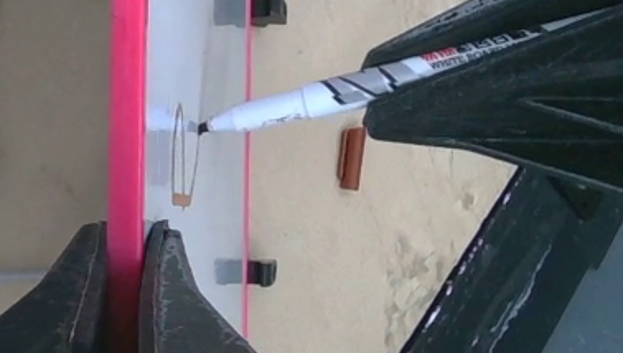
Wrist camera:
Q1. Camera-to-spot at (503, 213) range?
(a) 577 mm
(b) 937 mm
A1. a

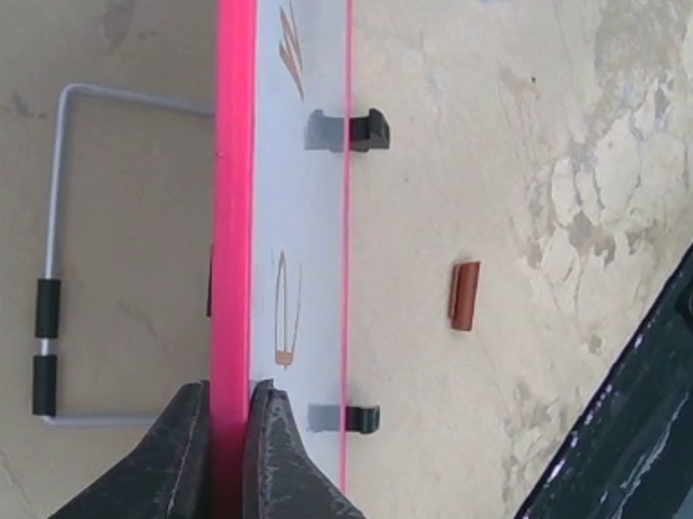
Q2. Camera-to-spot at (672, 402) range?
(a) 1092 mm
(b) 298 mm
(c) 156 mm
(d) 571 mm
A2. d

